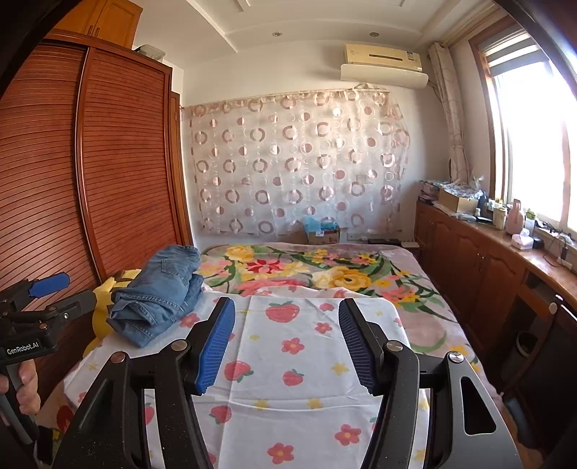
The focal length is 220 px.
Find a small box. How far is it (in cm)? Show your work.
Position in the image: (331, 236)
Edges: (307, 238), (339, 236)
Size in the image = sqrt((339 - 307)^2 + (238 - 236)^2) = 32 px
Real size ≈ 29.7 cm
Distance = focal length * real size / size in the image = 220 * 29.7 / 32 = 204.2 cm
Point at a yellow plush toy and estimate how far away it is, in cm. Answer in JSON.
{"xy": [103, 302], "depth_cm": 62.0}
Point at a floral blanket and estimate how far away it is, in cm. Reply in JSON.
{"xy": [387, 272], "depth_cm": 118.5}
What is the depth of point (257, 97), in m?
1.74
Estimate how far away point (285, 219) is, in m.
2.12
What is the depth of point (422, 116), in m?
1.62
